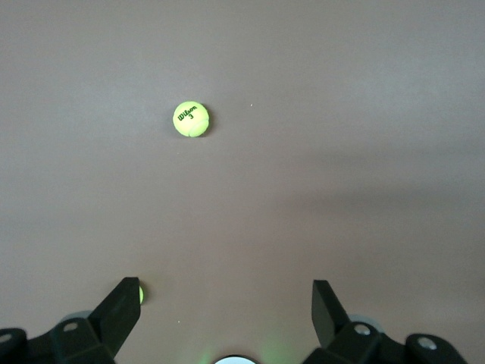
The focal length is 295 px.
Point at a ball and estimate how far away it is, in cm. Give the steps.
Pixel: (190, 118)
Edge pixels: (172, 118), (209, 118)
Size in the image = 209 - 172 = 37 px
Physical size: about 7.0 cm
Distance from the camera = focal length * physical size / size in the image = 295 * 7.0 / 37 = 55.8 cm
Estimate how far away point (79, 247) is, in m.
0.669
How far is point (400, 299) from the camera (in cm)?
68.5
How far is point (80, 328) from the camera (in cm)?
10.6
